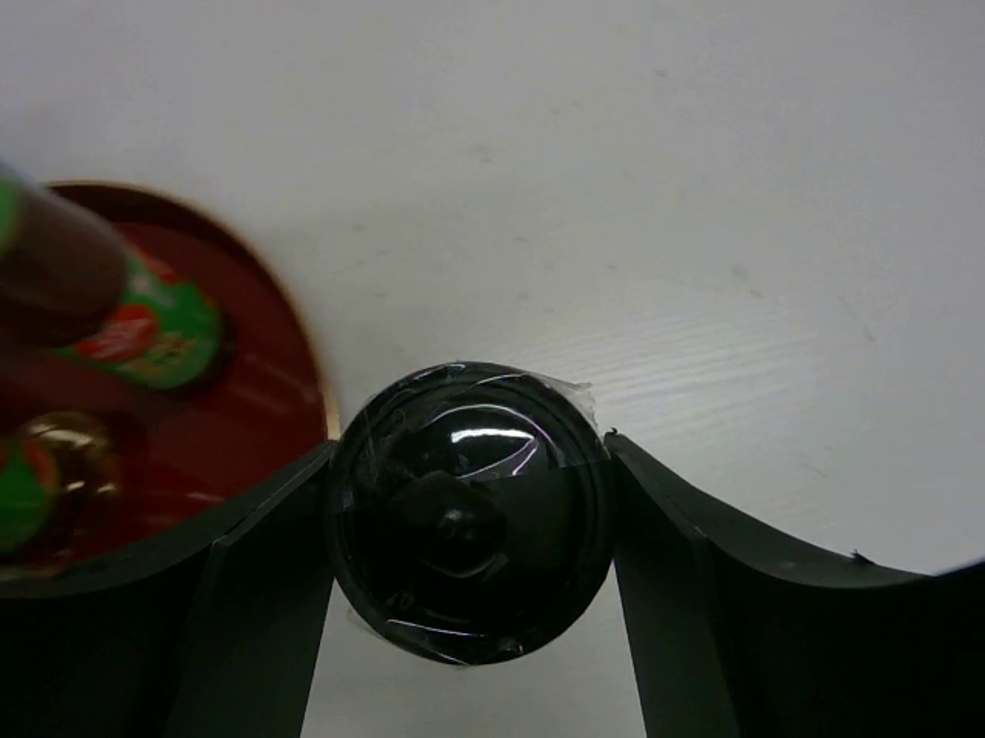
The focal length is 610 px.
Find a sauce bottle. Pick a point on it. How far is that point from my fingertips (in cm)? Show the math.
Where the fingertips would meet: pixel (474, 453), depth ≈ 14.9 cm
Sauce bottle: pixel (83, 295), depth ≈ 20.5 cm
Forward = object depth - fingertip depth = 20.5 - 14.9 = 5.6 cm
Right of the fingertips ≈ -13.6 cm
Down from the fingertips ≈ -4.6 cm
Total distance = √(forward² + right² + down²) = √(5.6² + (-13.6)² + (-4.6)²) = 15.4 cm
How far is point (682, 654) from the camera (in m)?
0.086
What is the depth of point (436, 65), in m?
0.338
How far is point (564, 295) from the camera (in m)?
0.297
